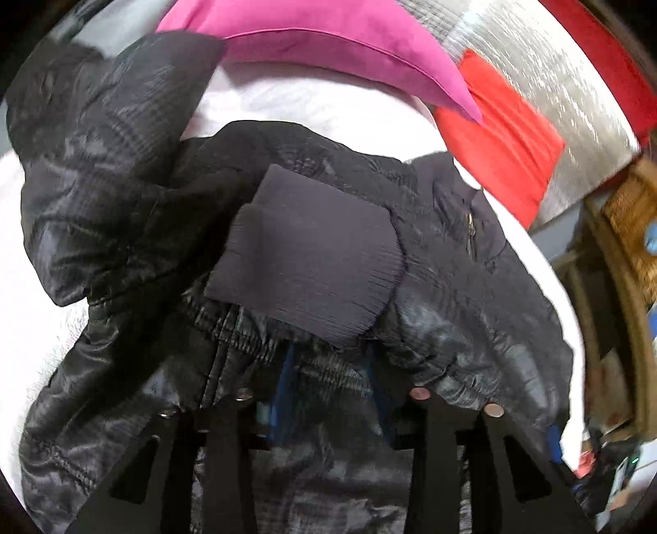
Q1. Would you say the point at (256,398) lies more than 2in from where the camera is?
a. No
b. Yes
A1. b. Yes

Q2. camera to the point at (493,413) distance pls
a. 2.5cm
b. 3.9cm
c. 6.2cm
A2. c. 6.2cm

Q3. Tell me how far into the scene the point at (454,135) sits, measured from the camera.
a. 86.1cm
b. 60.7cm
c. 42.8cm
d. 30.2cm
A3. c. 42.8cm

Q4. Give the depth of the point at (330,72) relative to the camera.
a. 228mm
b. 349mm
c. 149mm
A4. a. 228mm

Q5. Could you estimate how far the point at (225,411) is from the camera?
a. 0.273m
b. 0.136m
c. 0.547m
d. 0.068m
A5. d. 0.068m

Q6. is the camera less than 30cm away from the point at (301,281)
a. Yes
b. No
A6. a. Yes

